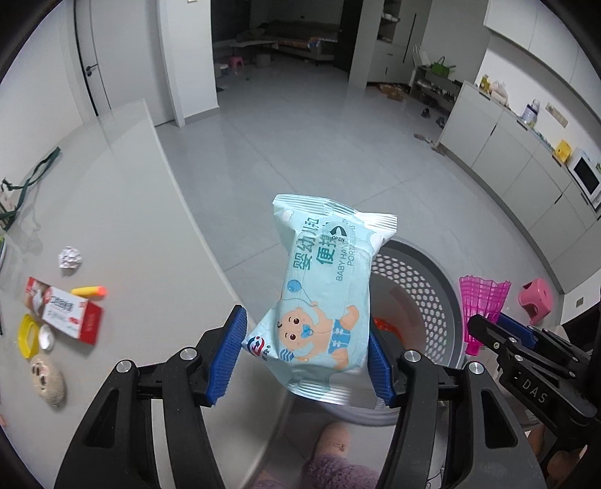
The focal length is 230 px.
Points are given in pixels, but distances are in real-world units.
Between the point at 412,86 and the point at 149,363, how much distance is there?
4.269m

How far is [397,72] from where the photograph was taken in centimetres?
256.3

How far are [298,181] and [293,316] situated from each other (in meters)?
1.401

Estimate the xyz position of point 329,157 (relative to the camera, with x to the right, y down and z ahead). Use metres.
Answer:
(0.209, -0.687, 1.578)

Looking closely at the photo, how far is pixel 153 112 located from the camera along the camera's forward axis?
166.0cm

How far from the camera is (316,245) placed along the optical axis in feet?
0.341

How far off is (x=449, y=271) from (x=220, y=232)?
1312 mm

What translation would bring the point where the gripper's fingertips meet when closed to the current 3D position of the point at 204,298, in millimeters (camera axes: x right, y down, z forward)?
(-107, 16, 107)

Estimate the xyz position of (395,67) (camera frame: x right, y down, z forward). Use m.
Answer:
(1.451, -2.817, 2.467)

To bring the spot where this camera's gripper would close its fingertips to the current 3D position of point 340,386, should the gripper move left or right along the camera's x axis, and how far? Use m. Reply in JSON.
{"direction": "right", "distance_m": 0.019}

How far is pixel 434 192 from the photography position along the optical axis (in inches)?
58.88

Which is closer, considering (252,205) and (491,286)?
(491,286)

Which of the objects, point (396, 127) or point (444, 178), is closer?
point (444, 178)

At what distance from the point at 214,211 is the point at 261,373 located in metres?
1.189

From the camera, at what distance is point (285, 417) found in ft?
0.609

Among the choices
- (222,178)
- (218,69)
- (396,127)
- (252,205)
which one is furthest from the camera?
(218,69)

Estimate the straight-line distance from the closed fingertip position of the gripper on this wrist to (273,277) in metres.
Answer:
0.942

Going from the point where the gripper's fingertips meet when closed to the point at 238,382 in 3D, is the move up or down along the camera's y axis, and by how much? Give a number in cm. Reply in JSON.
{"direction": "down", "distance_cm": 9.3}

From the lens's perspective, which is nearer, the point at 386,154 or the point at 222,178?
the point at 222,178

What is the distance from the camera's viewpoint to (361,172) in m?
1.516

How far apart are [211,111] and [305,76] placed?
1826 millimetres

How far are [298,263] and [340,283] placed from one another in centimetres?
2.0

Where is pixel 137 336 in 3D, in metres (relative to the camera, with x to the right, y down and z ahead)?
(-0.187, 0.096, 0.203)

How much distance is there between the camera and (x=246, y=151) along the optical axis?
61.56 inches

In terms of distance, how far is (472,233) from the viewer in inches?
51.99

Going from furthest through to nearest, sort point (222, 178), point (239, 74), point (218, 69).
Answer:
point (239, 74)
point (218, 69)
point (222, 178)

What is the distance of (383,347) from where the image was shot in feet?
0.264
